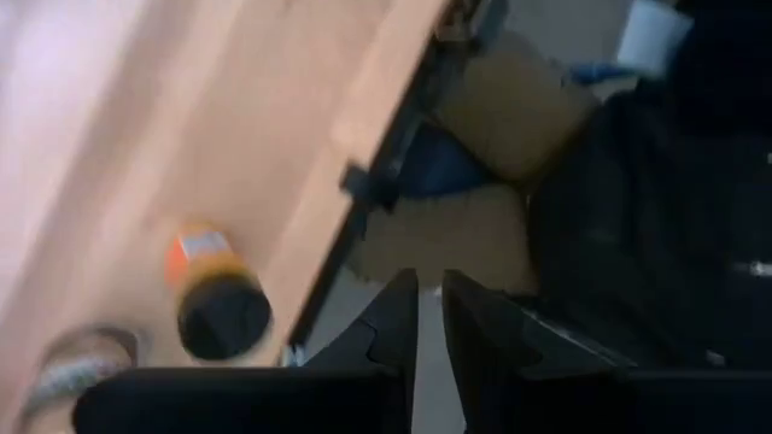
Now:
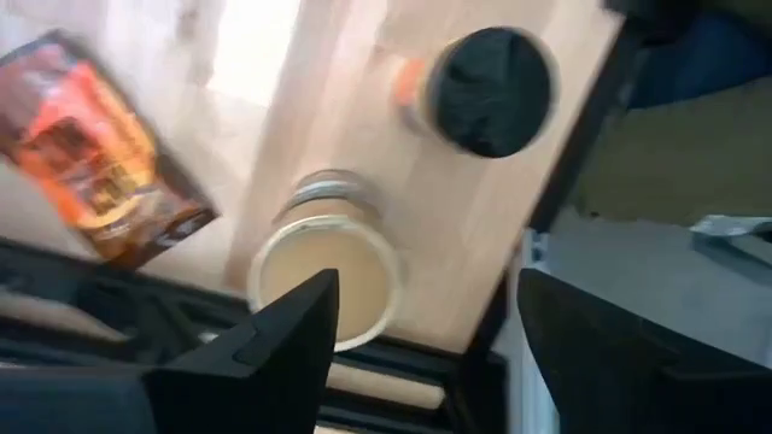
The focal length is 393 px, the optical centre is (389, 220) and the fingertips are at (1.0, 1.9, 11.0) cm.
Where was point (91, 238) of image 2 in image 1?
out of view
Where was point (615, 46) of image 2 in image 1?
[346, 223]
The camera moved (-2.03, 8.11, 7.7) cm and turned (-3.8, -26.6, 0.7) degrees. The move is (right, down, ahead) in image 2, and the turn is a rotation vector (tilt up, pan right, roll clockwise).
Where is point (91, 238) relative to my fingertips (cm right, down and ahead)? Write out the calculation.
In image 1: out of view, so can't triangulate
Depth by eye ≈ 23.7 cm
Right of the camera ≈ -18.3 cm
Down from the camera ≈ 1.1 cm
Offset = (right, down, depth) - fingertips = (-18.3, 1.1, 23.7) - (1.0, 1.9, 11.0) = (-19.3, -0.8, 12.7) cm
Would closing now pinch that exact spot? no
